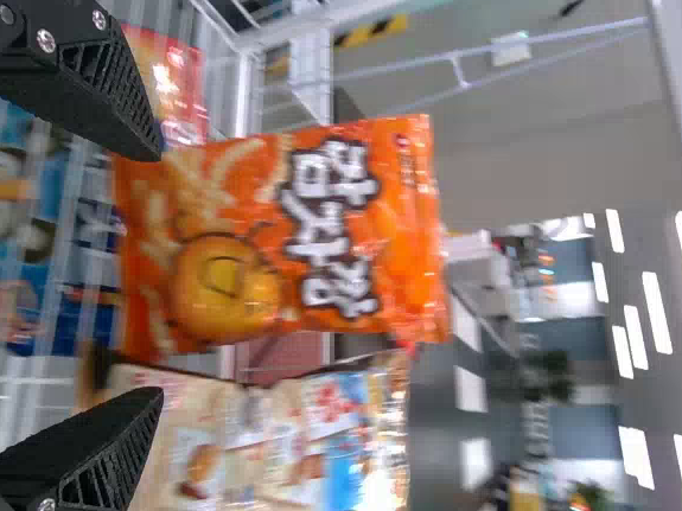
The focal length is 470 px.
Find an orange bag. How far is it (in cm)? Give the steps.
Pixel: (308, 228)
Edges: (122, 248), (440, 227)
Size in the image = √((440 - 122)² + (248 - 227)²) = 319 px
Real size ≈ 21.6 cm
Depth = focal length × real size / size in the image = 470 × 21.6 / 319 = 31.8 cm
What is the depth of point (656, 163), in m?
1.718
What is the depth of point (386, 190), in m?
0.313
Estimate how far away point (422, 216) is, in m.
0.323
